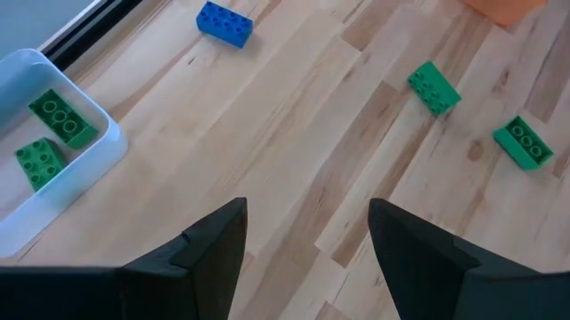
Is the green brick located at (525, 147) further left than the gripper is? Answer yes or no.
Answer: No
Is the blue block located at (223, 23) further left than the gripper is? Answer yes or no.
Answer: Yes
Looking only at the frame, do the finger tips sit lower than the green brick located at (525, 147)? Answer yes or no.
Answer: Yes
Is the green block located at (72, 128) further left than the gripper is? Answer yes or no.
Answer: Yes
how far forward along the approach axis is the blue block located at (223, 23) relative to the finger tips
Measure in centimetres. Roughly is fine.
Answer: 30 cm
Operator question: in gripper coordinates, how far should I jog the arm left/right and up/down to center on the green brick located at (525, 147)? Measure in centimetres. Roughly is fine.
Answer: Right: 29 cm / down: 5 cm
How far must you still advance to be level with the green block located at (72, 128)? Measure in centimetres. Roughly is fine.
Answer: 21 cm
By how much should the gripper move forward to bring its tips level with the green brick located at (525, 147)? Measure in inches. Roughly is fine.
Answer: 10 in
